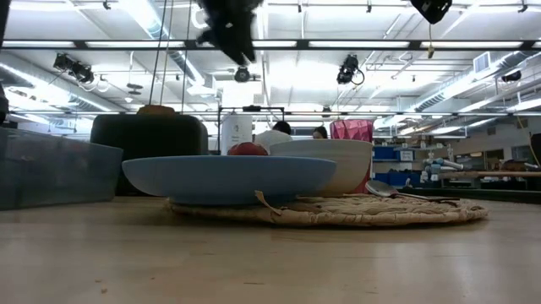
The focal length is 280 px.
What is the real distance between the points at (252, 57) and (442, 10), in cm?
29.9
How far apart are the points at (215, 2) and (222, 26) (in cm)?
5.0
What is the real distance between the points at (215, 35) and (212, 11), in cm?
4.8
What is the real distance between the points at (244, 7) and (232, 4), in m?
0.03
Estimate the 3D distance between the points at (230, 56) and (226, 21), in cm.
6.0
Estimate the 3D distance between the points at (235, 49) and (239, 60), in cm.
2.2
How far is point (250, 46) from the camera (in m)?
0.49
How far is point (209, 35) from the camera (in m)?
0.53
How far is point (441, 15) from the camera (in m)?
0.40
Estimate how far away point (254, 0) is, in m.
0.42
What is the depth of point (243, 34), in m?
0.48
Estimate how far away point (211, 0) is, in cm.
46.5
